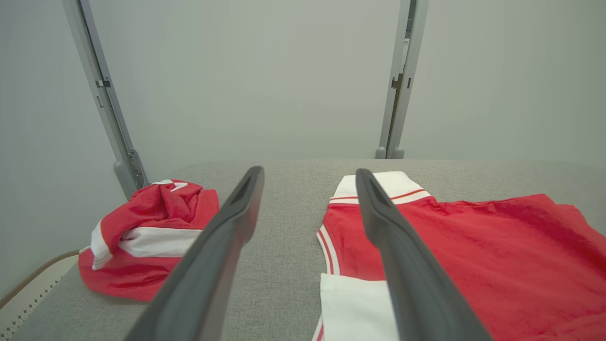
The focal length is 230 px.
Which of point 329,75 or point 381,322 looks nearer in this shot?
point 381,322

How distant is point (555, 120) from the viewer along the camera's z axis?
0.84 metres

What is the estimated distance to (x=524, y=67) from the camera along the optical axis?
76.0 centimetres

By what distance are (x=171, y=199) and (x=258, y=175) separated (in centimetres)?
22.7

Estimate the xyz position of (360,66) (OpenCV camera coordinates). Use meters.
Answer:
(0.198, -0.328, 0.778)

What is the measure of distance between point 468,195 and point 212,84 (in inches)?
31.36

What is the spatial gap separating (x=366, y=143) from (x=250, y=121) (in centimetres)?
45.7

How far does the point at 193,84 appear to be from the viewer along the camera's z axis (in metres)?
0.80

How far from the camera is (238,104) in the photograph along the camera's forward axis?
2.736 feet

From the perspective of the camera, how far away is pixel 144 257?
0.24 meters

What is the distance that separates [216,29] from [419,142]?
0.83 metres

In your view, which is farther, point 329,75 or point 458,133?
point 458,133

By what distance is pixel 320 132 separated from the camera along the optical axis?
885mm

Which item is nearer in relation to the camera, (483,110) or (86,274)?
(86,274)

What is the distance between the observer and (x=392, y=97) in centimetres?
82.8

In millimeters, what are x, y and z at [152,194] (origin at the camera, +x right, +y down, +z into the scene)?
(-173, 37, 264)

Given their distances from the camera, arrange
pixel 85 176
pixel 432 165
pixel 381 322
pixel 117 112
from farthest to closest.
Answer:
pixel 117 112
pixel 85 176
pixel 432 165
pixel 381 322

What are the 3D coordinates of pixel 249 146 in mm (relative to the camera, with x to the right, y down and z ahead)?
(-207, -68, 908)

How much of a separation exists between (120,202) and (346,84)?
0.89 meters

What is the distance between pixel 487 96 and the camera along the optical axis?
31.91 inches

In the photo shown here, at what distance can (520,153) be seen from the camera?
0.91m

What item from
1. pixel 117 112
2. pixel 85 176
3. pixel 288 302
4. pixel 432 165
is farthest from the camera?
pixel 117 112

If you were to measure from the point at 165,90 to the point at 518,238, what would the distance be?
0.99 m
